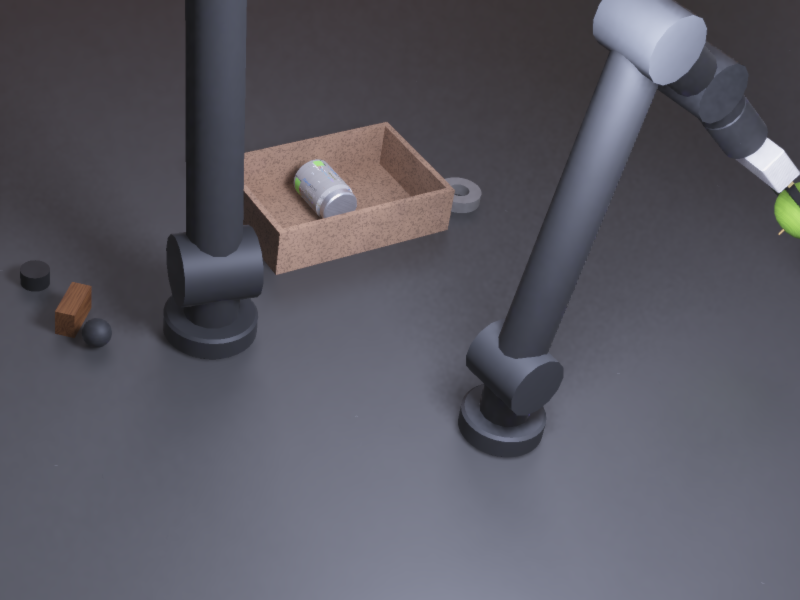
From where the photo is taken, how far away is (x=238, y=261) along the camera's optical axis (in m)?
2.014

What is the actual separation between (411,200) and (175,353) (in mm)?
446

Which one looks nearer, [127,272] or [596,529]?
[596,529]

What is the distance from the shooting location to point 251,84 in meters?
2.633

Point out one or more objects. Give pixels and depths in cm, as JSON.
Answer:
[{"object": "jar", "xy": [324, 189], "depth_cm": 231.3}, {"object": "ball", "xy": [96, 332], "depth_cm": 203.7}]

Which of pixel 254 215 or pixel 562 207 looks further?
pixel 254 215

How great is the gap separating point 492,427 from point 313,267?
0.422 metres

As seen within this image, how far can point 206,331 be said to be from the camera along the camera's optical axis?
6.774 ft

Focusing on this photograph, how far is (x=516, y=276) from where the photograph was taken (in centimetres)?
230.9

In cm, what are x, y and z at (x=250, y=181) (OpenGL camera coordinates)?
(-22.9, 18.2, -236.4)

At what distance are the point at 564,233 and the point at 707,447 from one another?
422 millimetres

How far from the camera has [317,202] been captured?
2316 millimetres

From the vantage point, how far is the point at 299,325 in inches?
84.82

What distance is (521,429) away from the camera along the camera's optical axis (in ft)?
6.550

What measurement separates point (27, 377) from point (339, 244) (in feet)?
1.673

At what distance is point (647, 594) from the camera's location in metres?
1.851

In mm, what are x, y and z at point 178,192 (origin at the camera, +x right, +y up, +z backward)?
(-339, 165, -2362)

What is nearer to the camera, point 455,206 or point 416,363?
point 416,363
